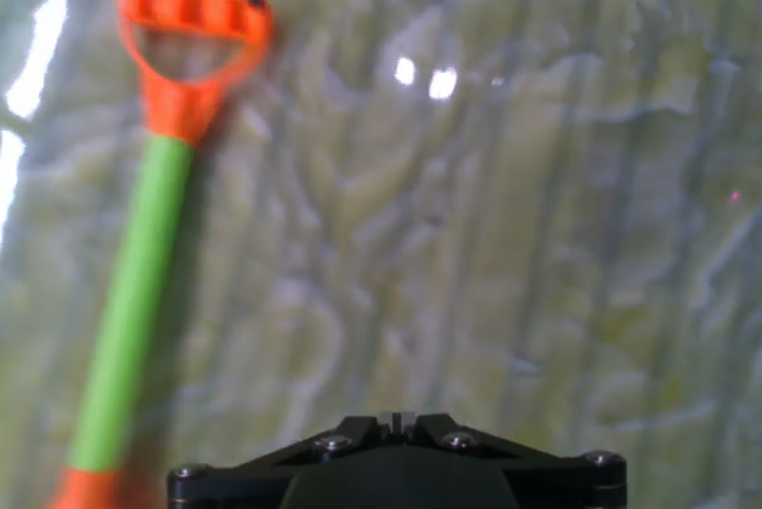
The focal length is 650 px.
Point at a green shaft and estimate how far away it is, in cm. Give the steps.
Position in the image: (139, 277)
Opposite edges: (93, 471), (171, 137)
Size in pixels = √((171 − 93)² + (471 − 137)²) = 343 px
Real size ≈ 16.9 cm
Distance from the camera = focal length × real size ÷ size in pixels = 650 × 16.9 ÷ 343 = 32.0 cm
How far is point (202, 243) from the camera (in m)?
0.352
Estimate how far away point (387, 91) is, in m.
0.366
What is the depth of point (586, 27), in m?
0.377
